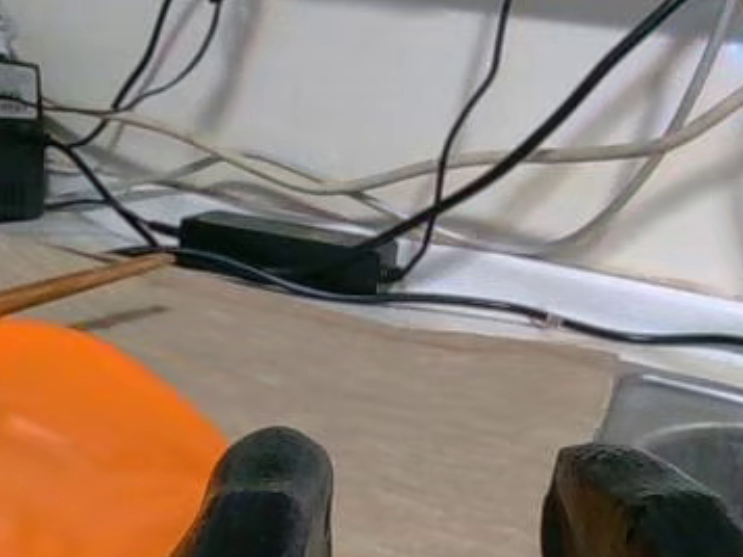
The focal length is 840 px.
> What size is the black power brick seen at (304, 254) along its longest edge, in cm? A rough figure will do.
approximately 14 cm
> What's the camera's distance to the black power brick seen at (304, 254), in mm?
approximately 519 mm
